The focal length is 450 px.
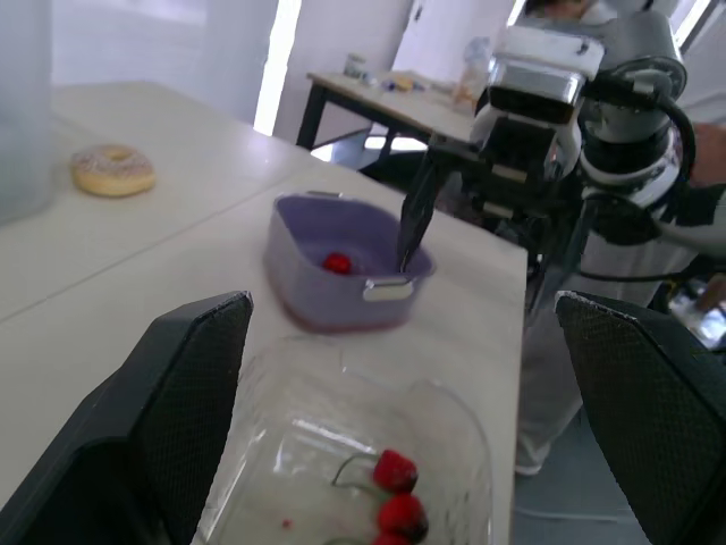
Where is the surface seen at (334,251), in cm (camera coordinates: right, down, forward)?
(-3.5, -2.3, 51.8)

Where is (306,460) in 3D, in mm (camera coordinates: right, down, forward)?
(-39, 129, 303)

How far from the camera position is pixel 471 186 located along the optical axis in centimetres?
26.3

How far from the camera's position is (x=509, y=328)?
21.01 inches

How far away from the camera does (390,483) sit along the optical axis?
293mm

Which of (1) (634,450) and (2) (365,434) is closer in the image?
(1) (634,450)

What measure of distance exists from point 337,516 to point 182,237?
319mm

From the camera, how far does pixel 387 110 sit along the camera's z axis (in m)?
1.327

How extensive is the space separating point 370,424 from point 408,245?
0.143 meters

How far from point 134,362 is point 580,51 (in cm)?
22.1

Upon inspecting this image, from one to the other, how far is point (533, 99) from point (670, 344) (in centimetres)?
17.0

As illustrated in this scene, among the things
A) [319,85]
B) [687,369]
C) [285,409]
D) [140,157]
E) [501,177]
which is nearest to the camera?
[687,369]

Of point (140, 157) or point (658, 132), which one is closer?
point (658, 132)

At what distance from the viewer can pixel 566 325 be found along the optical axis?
9.8 centimetres

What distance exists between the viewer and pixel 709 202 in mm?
333

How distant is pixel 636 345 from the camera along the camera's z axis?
0.073 metres

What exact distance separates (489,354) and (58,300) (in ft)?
1.313

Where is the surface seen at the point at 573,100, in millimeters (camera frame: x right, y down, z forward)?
(95, -78, 201)

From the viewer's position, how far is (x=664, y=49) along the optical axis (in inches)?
11.00

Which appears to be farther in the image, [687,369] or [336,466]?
[336,466]

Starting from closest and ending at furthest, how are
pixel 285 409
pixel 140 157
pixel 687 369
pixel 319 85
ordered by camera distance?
pixel 687 369
pixel 285 409
pixel 140 157
pixel 319 85

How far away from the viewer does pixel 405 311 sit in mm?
449

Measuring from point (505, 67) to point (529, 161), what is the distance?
0.055 metres
